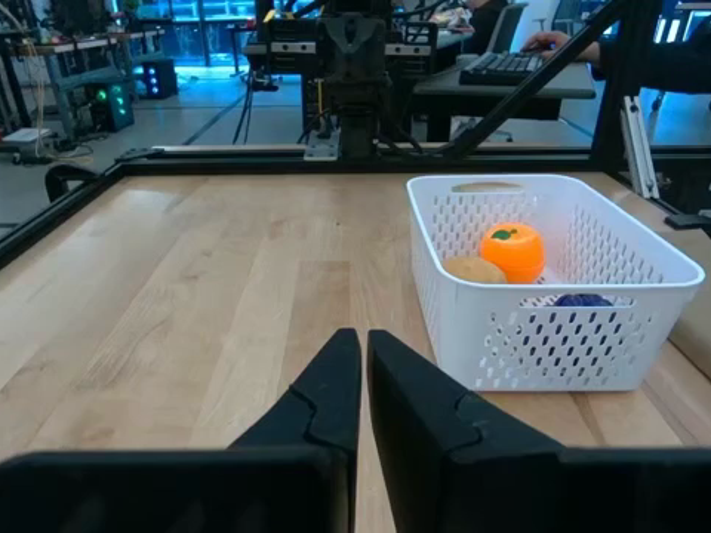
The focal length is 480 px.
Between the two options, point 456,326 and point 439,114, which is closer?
point 456,326

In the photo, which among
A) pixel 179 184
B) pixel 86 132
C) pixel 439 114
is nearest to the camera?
pixel 179 184

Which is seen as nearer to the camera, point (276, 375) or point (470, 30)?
point (276, 375)

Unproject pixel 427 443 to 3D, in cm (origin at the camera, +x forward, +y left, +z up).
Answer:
(6.6, -1.0, -2.4)

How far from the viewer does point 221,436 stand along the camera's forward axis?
286 millimetres

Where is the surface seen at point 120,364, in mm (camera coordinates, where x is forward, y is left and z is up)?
(340, 173, -73)

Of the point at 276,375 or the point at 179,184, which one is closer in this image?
the point at 276,375

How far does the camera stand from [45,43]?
343.0cm

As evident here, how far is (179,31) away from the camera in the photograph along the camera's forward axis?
4.279 meters

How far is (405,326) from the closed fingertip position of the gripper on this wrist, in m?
0.283

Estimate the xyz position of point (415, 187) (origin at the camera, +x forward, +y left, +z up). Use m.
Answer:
(0.440, -0.053, 0.071)

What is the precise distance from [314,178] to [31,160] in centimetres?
392.1

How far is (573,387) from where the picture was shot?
0.320 meters

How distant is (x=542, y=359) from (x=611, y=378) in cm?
5.0

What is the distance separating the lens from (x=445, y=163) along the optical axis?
0.747m

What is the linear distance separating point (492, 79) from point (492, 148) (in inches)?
12.97

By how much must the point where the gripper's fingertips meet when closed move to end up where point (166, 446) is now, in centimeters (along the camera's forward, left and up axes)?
(16.8, 11.6, -8.8)

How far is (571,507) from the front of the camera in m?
0.038

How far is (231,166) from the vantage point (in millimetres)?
738

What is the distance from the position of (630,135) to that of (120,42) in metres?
4.354

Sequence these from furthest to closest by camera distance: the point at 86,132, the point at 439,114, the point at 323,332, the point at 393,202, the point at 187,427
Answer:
the point at 86,132
the point at 439,114
the point at 393,202
the point at 323,332
the point at 187,427

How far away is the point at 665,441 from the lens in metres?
0.289

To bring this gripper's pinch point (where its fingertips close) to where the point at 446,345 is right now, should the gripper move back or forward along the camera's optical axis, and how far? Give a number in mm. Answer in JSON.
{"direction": "forward", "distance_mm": 195}

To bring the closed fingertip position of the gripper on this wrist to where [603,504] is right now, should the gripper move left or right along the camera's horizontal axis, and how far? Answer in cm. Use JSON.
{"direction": "right", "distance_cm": 1.7}

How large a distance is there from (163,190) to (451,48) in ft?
3.031

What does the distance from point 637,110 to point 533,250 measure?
42.5 cm

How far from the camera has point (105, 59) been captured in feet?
12.961
